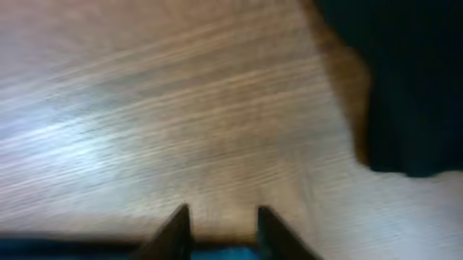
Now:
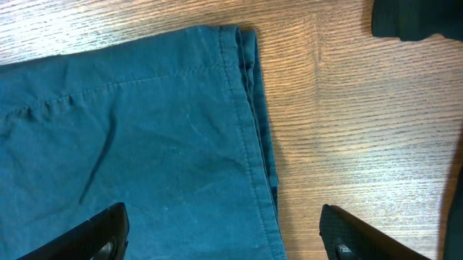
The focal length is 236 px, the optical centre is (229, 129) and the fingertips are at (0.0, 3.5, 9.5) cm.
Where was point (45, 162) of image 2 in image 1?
out of view
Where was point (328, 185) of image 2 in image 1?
out of view
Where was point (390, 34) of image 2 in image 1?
[391, 170]
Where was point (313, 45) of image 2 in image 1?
[302, 184]
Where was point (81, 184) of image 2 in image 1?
out of view
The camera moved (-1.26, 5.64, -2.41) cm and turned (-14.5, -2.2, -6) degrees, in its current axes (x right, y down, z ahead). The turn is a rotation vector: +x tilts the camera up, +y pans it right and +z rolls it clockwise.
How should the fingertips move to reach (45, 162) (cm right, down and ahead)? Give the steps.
In image 1: out of view, so can't triangulate
Depth ≈ 20.1 cm
Right of the camera ≈ -15.9 cm
Down from the camera ≈ 2.9 cm
From the fingertips = (right, down, depth) - fingertips = (-15.9, 2.9, 20.1) - (0.0, 3.5, 9.5) = (-15.9, -0.6, 10.6) cm
Between the fingers? no
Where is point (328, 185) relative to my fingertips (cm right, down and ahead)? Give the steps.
In image 1: out of view, so can't triangulate
Depth ≈ 18.9 cm
Right of the camera = (x - centre x) × depth / focal length = (328 - 229) × 18.9 / 236 = 7.9 cm
Down from the camera = (y - centre y) × depth / focal length = (185 - 129) × 18.9 / 236 = 4.5 cm
From the fingertips = (right, down, depth) - fingertips = (7.9, 4.5, 18.9) - (0.0, 3.5, 9.5) = (7.9, 1.0, 9.4) cm
Between the fingers? no
